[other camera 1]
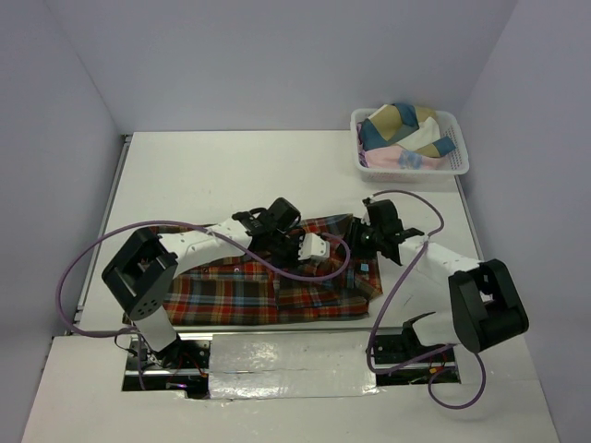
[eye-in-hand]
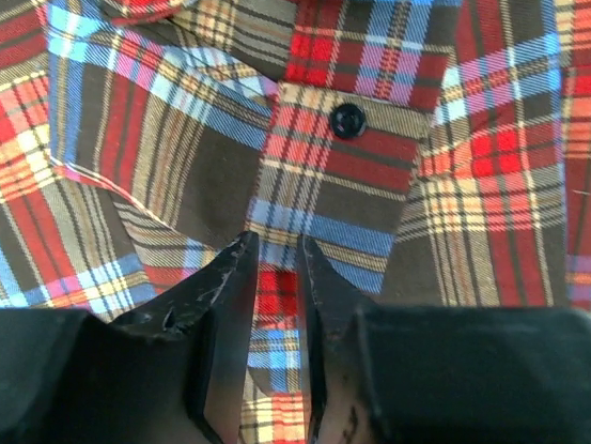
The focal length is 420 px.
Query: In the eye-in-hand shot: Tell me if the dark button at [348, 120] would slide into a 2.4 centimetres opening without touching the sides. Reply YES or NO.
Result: YES
